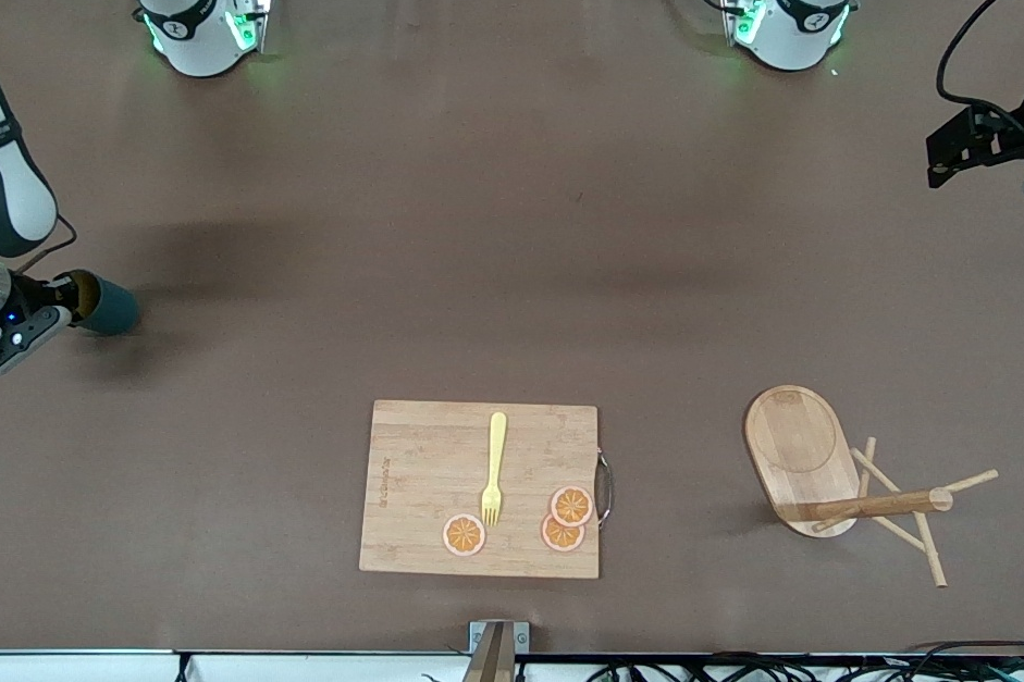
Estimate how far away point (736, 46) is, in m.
1.29
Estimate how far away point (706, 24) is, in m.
1.32
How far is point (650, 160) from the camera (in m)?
1.22
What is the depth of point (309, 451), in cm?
105.6
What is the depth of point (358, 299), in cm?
113.9
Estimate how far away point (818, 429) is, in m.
1.04
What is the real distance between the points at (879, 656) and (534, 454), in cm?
52.1
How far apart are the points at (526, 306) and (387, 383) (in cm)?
24.5
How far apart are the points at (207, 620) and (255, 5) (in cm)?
104.6
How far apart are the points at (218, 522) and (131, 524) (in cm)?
12.4
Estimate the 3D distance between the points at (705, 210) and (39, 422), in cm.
108.7
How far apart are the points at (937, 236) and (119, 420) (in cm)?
131.4
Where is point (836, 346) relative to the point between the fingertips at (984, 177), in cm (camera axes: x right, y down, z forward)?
6.9, 19.0, 43.1
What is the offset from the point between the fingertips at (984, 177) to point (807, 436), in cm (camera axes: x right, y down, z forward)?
0.0, 31.6, 37.2
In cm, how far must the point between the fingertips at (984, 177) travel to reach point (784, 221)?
50.6
